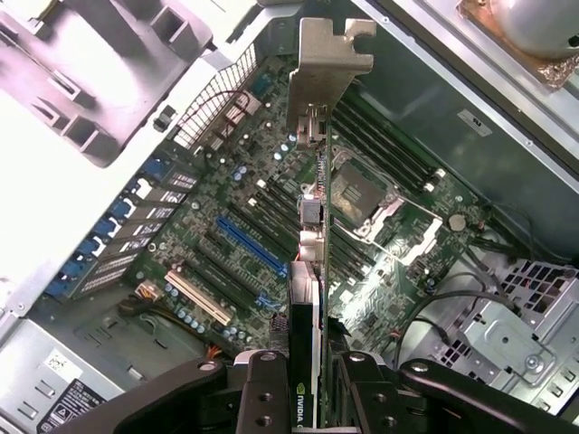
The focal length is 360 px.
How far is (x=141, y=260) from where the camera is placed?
40.0cm

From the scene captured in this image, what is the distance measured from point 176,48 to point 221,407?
38.9cm

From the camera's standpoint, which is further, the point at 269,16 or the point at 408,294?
the point at 408,294

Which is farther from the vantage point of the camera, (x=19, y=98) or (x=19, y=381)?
(x=19, y=98)

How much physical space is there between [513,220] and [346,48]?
376 mm

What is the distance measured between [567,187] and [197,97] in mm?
280

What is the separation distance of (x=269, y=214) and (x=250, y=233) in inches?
1.19

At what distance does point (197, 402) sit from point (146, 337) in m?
0.274

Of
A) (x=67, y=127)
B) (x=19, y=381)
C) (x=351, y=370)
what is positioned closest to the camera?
(x=351, y=370)

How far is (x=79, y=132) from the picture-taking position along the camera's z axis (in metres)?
0.377

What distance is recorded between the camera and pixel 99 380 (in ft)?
0.839

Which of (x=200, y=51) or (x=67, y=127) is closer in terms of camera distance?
(x=67, y=127)

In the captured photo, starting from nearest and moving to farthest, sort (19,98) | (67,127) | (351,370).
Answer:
(351,370) → (67,127) → (19,98)

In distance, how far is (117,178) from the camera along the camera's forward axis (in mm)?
248

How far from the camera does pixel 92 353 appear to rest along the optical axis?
0.269 meters

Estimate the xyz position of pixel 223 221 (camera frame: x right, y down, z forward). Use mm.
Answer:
(-73, 0, 395)

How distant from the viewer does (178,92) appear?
0.816 feet

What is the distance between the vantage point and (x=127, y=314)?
339 millimetres

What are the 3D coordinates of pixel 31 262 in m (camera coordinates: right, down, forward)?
(-0.302, 0.049, 0.413)

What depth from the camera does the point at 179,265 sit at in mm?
397

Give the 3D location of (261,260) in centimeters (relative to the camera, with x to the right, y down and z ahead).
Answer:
(-3.1, 4.5, 40.2)

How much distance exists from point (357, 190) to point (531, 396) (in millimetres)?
260

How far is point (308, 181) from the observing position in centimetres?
40.1
